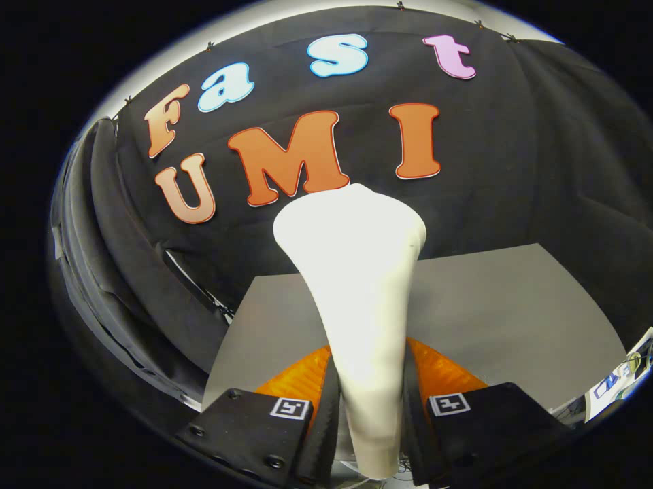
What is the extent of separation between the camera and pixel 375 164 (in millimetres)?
685

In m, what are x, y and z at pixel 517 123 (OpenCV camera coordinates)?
(0.744, -0.608, 0.487)

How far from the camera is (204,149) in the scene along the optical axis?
0.62 m

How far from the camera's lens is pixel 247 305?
324 mm

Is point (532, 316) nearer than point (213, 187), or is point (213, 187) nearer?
point (532, 316)

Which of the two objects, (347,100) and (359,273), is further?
(347,100)

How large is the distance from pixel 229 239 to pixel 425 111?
3.041 feet

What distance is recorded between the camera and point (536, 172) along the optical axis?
57.1cm

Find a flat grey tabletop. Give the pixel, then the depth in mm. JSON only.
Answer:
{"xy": [507, 305], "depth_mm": 180}

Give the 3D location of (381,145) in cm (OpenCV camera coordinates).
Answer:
(16.7, -38.3, 64.8)

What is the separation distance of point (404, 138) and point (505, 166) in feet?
1.54

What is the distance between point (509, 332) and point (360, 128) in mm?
722

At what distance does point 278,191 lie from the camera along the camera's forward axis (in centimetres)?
72.4

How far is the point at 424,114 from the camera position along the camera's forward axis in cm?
57.3

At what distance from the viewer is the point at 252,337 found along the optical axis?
0.848 ft

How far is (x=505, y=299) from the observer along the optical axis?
19.0 cm

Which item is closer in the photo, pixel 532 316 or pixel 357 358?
pixel 357 358

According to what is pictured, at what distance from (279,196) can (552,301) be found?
0.78 metres
